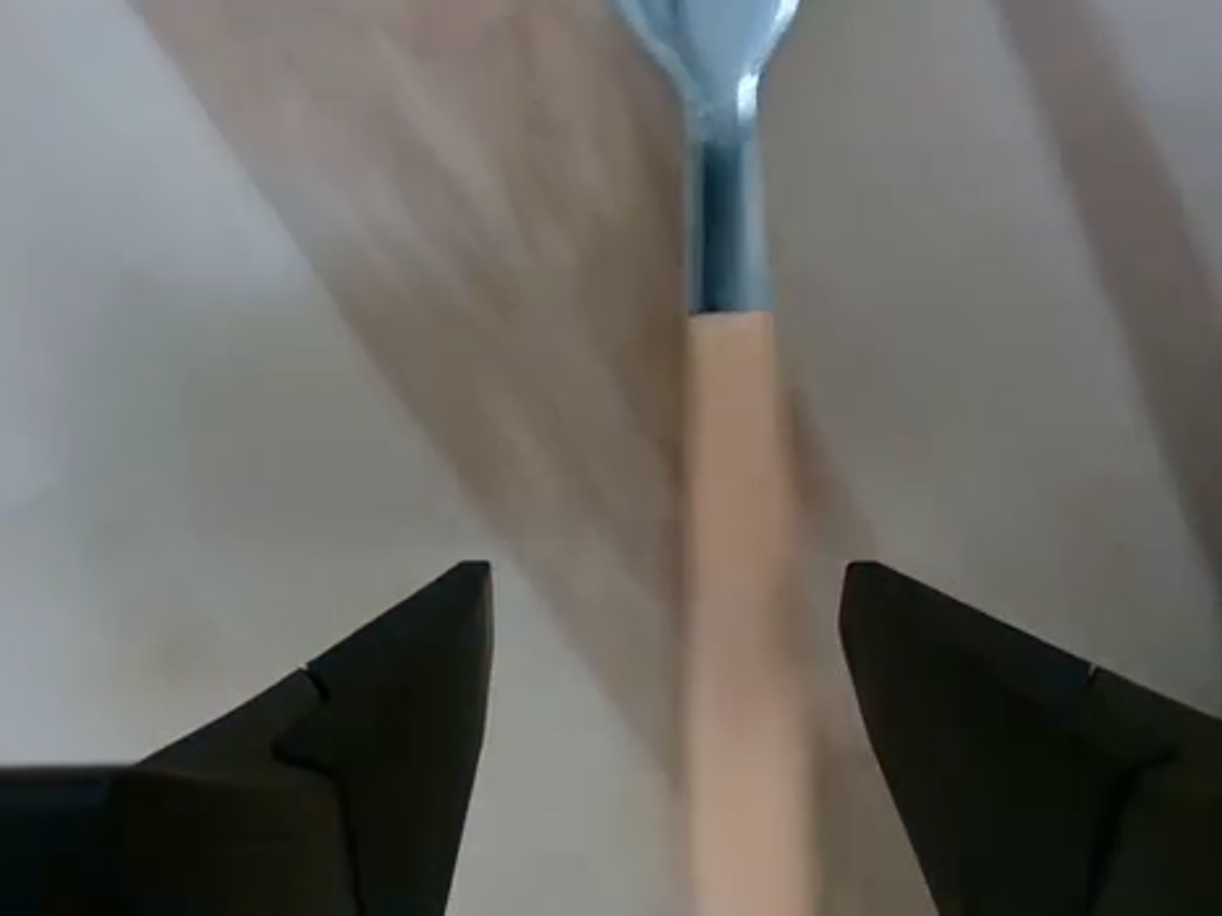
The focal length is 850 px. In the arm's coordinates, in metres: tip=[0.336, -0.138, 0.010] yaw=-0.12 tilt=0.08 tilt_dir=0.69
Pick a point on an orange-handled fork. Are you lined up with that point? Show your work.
Orange-handled fork: at (736, 577)
Going straight down, the gripper lands at: (663, 576)
Gap right in the image: about 0.009 m
Gap up in the image: about 0.002 m
Image right, in the arm's axes = (cos(yaw), sin(yaw)) = (cos(-0.12), sin(-0.12)) = (0.993, -0.120)
Image up, in the arm's axes = (-sin(yaw), cos(yaw)) = (0.120, 0.993)
Move = gap right * image right + gap up * image up = 0.009 * (0.993, -0.120) + 0.002 * (0.120, 0.993) = (0.009, 0.001) m
New position = tip + move = (0.336, -0.138) + (0.009, 0.001) = (0.345, -0.137) m
Length of the move = sqrt(0.009^2 + 0.001^2) = 0.009 m
Lined up (within 0.02 m)? 0.009 < 0.02, so yes
